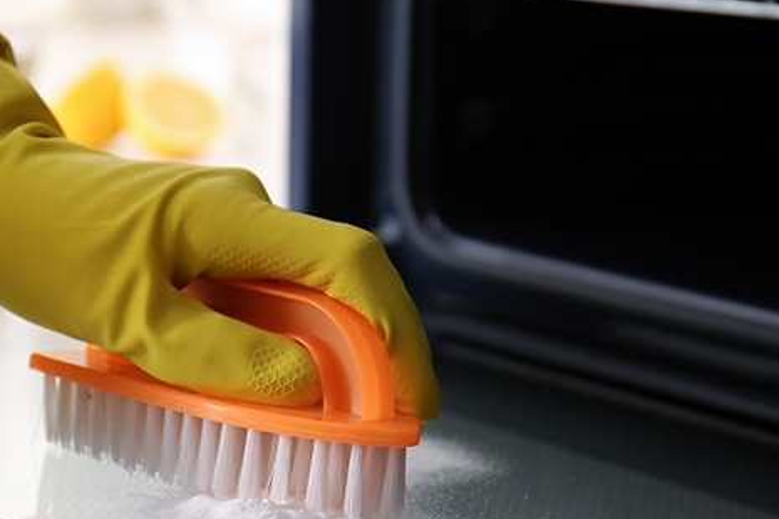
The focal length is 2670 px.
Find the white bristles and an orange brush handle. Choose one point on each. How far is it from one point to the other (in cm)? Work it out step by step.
White bristles: pixel (226, 456), depth ≈ 91.0 cm
Orange brush handle: pixel (285, 317), depth ≈ 93.6 cm
Difference across the image ≈ 5.2 cm
Depth difference = 93.6 − 91.0 = 2.6 cm
Straight-line distance = √(difference across the image² + depth difference²) = √(5.2² + 2.6²) = 5.8 cm
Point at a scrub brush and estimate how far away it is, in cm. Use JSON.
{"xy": [242, 431], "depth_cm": 92.3}
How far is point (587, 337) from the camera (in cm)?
116.7
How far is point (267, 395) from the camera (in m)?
0.90
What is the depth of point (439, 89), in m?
1.27
